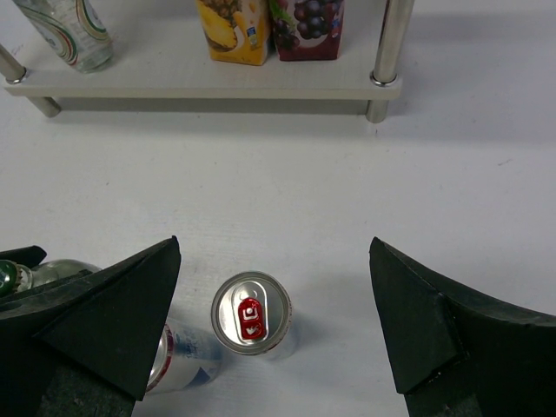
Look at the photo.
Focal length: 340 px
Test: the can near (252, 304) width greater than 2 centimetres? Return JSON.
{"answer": true}
